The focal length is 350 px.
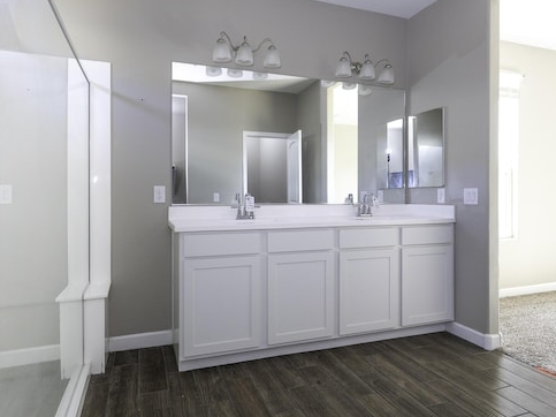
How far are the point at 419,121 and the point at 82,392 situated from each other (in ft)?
9.73

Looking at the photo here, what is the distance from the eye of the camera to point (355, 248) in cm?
236

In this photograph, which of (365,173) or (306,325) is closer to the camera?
(306,325)

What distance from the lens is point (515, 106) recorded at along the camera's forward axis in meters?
3.51

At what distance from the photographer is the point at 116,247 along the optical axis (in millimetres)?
2296

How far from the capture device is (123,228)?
2.31 m

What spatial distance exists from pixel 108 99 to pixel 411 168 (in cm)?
243

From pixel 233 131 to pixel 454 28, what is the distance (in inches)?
72.4

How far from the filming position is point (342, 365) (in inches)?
84.6

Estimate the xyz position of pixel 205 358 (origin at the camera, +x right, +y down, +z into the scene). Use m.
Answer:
(-0.43, 0.88, 2.08)

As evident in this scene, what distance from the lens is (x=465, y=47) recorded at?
2505 mm

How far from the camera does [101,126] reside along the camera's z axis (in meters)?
2.21

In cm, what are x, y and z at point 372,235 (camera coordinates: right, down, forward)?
(64, 18, 240)

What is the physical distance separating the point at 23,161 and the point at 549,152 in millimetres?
4484

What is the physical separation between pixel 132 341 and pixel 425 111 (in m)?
2.82

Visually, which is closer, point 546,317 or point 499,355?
point 499,355

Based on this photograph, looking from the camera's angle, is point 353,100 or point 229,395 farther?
point 353,100

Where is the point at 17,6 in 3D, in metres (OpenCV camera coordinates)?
(-0.82, -0.64, 1.07)

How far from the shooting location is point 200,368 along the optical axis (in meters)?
2.08

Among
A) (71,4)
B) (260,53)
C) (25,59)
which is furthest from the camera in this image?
(260,53)

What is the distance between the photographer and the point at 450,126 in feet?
8.73

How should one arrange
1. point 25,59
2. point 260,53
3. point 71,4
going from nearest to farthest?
1. point 25,59
2. point 71,4
3. point 260,53

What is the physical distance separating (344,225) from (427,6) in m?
2.02
